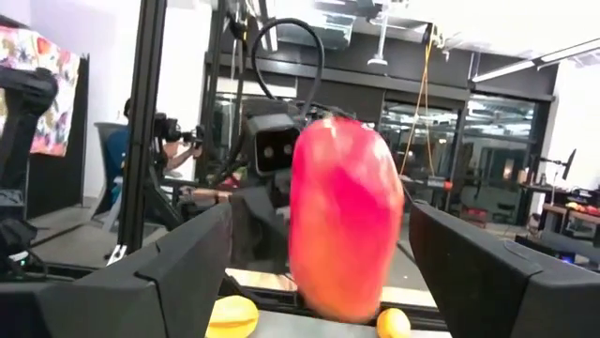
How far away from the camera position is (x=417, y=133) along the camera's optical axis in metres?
4.546

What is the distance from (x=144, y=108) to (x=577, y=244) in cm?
381.8

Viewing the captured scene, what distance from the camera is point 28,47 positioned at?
2.969 m

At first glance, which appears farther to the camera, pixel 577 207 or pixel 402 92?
pixel 402 92

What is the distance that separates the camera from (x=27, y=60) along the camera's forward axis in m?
2.965

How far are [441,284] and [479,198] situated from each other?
550.3 cm

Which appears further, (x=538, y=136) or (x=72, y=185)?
(x=538, y=136)

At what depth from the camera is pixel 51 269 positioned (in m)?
0.609

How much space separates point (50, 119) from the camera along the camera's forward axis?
3052mm

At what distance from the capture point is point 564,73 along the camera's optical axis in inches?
177.52

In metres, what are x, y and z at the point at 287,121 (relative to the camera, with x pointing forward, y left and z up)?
(0.278, 0.010, 0.040)

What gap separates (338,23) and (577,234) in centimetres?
336.7

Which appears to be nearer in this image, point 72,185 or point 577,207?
point 577,207

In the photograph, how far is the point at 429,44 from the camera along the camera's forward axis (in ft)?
13.420

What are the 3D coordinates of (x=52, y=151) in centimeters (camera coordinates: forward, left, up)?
(311.1, 254.1, 14.4)

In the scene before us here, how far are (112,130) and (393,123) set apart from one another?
361.4 centimetres

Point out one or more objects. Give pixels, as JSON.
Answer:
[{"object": "pepper", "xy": [346, 225]}]

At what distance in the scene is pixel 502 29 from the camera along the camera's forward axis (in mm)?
3747
